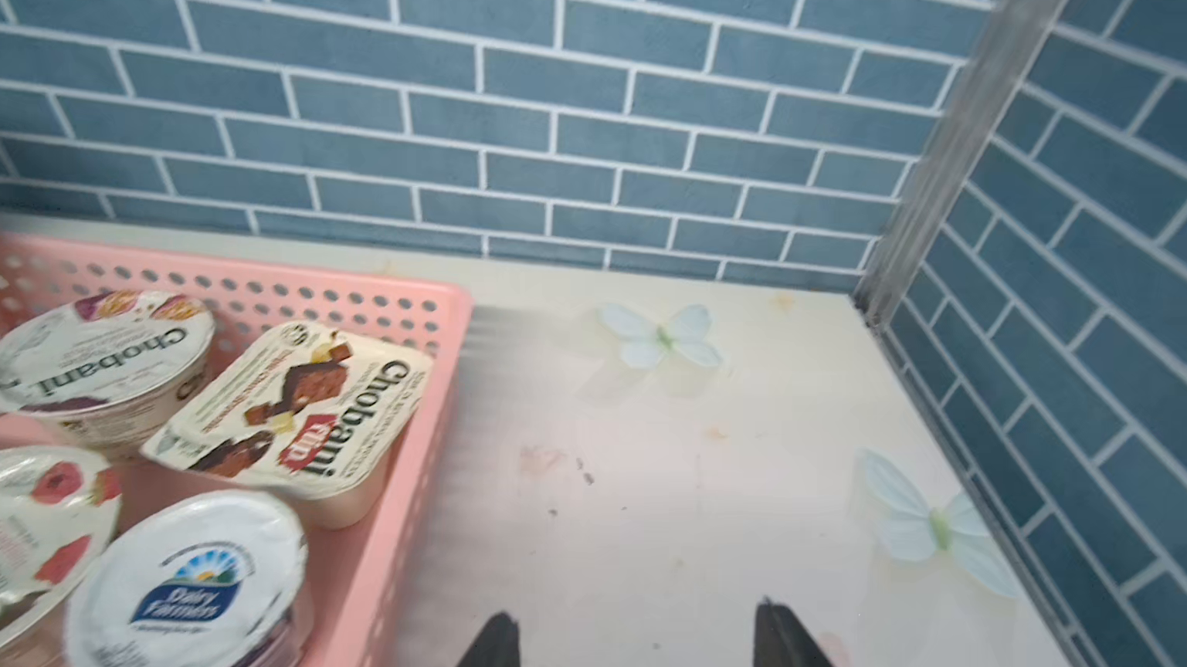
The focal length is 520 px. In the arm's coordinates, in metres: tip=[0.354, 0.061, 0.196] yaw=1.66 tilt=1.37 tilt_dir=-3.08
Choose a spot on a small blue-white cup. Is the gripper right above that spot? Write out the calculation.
Small blue-white cup: at (191, 599)
Spot straight below the gripper: below the image
Gap right in the image ≈ -0.156 m
Gap up in the image ≈ 0.055 m
Image right, in the arm's axes = (cos(yaw), sin(yaw)) = (cos(1.66), sin(1.66)) = (-0.089, 0.996)
Image up, in the arm's axes = (-sin(yaw), cos(yaw)) = (-0.996, -0.089)
Move = gap right × image right + gap up × image up = -0.156 × (-0.089, 0.996) + 0.055 × (-0.996, -0.089) = (-0.041, -0.160) m
Goal = tip + move = (0.354, 0.061) + (-0.041, -0.160) = (0.313, -0.099) m
Distance to move = √((-0.041)² + (-0.160)²) = 0.165 m
Lined up (within 0.02 m)? 0.165 ≥ 0.02, so no
